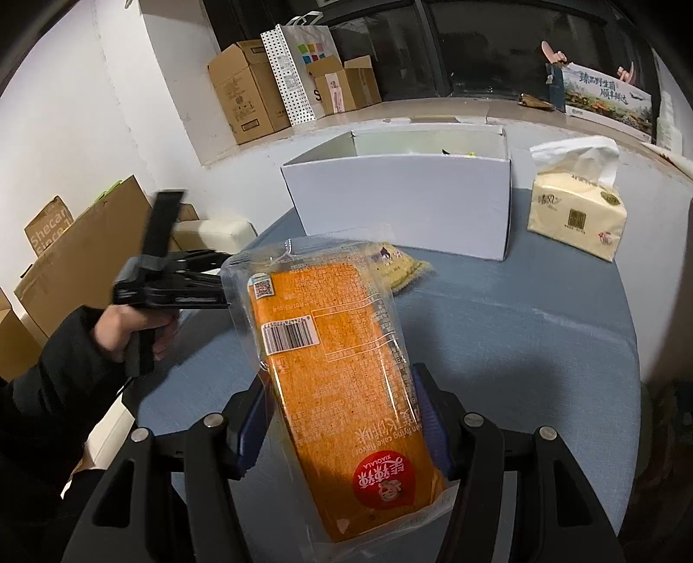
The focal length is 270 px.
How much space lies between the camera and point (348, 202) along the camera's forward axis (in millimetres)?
315

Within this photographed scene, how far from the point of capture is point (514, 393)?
16.4cm

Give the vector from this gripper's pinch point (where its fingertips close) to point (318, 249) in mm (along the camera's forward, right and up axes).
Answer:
(5, -13, 62)

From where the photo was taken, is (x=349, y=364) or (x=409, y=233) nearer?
(x=349, y=364)

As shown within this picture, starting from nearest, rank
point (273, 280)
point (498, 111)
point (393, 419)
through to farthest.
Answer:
1. point (393, 419)
2. point (273, 280)
3. point (498, 111)

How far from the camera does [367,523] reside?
7.8 cm

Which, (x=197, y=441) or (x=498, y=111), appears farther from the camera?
(x=498, y=111)

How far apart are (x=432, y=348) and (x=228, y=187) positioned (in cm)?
86.5

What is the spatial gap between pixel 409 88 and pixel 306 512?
1155 millimetres

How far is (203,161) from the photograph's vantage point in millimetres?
792

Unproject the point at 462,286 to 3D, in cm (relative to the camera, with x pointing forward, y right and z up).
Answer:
(25.3, 12.4, 1.3)

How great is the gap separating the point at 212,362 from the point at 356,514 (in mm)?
243

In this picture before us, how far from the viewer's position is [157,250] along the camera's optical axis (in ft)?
0.635

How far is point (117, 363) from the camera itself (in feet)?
0.693

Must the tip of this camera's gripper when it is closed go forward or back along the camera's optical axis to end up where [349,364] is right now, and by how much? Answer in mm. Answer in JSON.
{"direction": "back", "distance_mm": 23}

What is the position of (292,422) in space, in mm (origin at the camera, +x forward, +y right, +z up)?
(93, -19, -47)

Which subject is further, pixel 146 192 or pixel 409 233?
pixel 146 192

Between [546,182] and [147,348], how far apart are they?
1.632ft

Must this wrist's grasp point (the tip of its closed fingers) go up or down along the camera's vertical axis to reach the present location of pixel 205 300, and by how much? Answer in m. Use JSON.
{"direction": "up", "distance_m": 0.036}

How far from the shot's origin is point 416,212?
0.278 meters

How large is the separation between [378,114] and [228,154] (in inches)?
21.00

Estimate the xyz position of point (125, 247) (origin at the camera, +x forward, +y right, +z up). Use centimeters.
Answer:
(64.6, -70.7, 17.1)

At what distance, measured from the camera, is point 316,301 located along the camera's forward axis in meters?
0.117

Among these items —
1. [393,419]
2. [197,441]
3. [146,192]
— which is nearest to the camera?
[197,441]

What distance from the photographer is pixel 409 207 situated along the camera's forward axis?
0.910 ft

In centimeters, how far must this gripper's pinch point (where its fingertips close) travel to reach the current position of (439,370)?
10.7

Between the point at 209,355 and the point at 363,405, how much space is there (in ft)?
0.796
